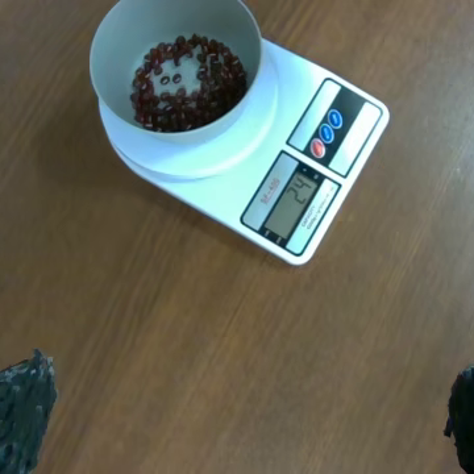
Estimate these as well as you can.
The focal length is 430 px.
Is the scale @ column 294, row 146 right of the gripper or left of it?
right
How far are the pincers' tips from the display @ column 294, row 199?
25 centimeters
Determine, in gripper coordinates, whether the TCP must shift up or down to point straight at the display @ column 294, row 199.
down
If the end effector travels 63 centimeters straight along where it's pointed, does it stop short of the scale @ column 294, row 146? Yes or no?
no
